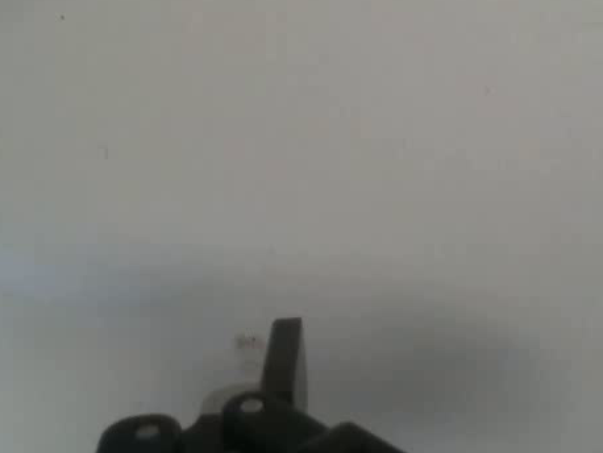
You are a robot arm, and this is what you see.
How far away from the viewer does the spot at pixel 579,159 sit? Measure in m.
0.304 m
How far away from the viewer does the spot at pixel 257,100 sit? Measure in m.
0.334 m
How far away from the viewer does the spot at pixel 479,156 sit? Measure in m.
0.313 m
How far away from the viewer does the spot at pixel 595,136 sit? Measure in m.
0.301 m
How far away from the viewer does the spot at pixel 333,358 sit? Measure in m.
0.340 m
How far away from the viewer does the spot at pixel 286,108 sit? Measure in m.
0.331 m
